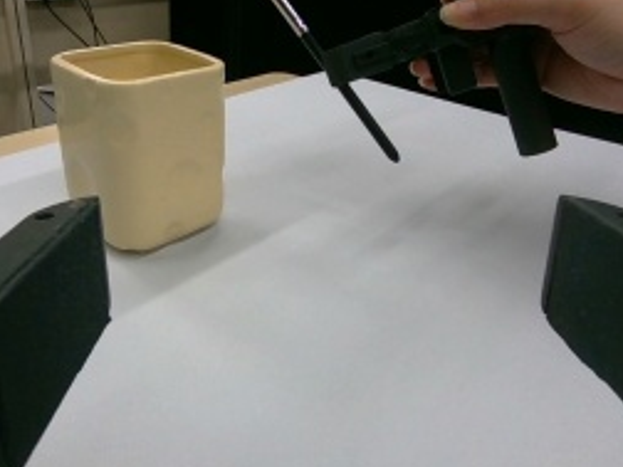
Quick check: width of the cup at [139, 105]? Reply in plain English. Close to 9.6 cm.
From end to end, how long is the cup at [139, 105]? Reply in plain English. It's about 13.6 cm long.
How much distance separates the camera from the cup at [139, 105]? Reply in plain English. It's about 28.2 cm away.
